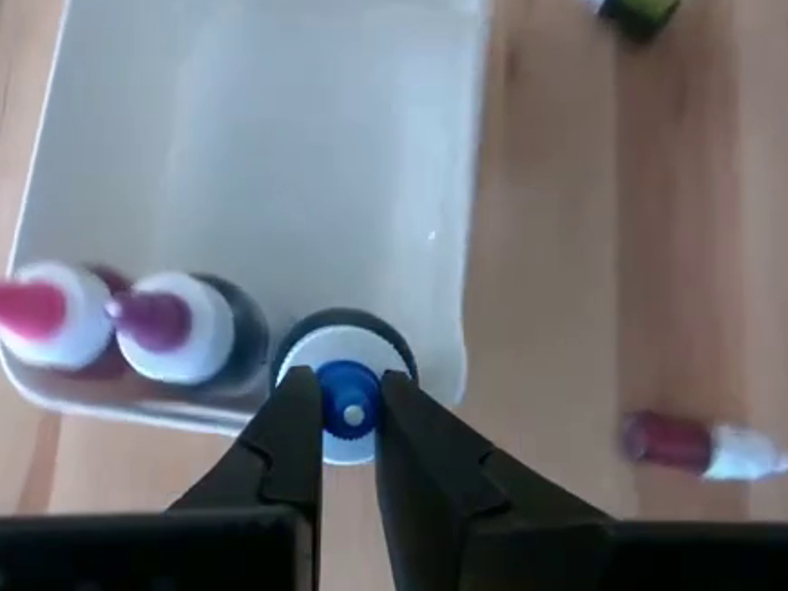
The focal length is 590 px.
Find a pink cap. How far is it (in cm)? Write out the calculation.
Position in the image: (24, 305)
Opposite edges: (15, 281), (15, 334)
Apparent size = 334 − 281 = 53 px
Physical size ≈ 1.3 cm
Depth = focal length × physical size ÷ apparent size = 590 × 1.3 ÷ 53 = 14.5 cm
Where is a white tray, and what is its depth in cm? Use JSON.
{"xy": [258, 149], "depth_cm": 25.8}
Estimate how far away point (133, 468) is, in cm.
24.4
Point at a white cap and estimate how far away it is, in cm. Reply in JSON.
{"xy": [185, 365], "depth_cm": 15.1}
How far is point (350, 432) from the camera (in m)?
0.10
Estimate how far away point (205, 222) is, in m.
0.26
